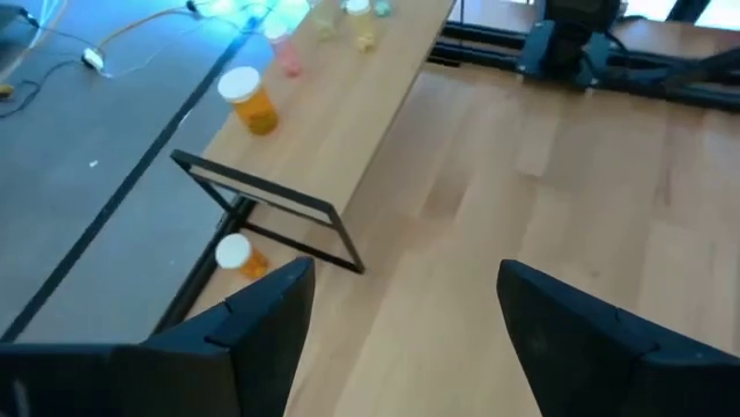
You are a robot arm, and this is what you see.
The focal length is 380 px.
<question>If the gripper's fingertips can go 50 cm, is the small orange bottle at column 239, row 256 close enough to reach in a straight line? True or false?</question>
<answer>True</answer>
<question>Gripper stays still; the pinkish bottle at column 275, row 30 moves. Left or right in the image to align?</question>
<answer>right</answer>
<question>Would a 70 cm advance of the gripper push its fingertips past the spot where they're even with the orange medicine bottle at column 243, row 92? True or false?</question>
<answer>True</answer>
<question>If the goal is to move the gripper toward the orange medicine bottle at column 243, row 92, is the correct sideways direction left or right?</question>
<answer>left</answer>
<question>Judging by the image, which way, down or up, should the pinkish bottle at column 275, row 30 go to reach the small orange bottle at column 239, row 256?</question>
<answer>down</answer>
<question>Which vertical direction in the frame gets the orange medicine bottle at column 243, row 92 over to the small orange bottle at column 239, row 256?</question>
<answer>down</answer>
